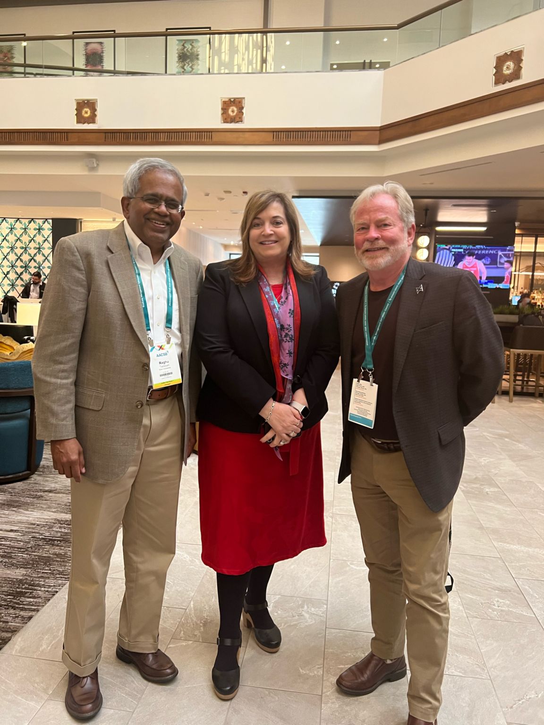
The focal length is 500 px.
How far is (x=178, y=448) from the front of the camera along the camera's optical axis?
185 cm

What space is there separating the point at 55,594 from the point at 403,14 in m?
13.6

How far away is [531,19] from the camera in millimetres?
5949

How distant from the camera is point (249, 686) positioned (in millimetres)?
1893

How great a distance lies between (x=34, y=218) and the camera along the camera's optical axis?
14102mm

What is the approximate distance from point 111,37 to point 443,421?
972cm

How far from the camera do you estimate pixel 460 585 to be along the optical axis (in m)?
2.65

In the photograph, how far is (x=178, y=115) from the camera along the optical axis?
812 cm

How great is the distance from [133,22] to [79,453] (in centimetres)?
1477

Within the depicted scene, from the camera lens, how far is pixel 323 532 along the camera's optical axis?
2086mm

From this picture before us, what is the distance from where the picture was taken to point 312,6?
11867 mm

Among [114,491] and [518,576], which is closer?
[114,491]

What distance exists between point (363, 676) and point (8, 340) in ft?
12.3

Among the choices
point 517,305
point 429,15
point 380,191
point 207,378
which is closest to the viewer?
point 380,191

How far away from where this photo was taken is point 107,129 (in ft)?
27.1

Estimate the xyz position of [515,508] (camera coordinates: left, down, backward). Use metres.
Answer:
(-1.82, 1.09, -3.74)

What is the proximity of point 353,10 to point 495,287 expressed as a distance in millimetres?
7452

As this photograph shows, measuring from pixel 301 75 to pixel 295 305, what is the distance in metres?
7.52

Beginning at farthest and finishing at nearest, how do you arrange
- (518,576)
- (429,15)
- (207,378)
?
(429,15) → (518,576) → (207,378)

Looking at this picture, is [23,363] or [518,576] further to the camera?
[23,363]

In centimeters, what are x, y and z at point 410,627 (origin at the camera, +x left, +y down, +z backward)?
(-46, 88, -166)

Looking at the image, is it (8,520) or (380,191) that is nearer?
(380,191)

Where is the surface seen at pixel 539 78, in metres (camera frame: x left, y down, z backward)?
(-3.07, -3.26, -5.73)
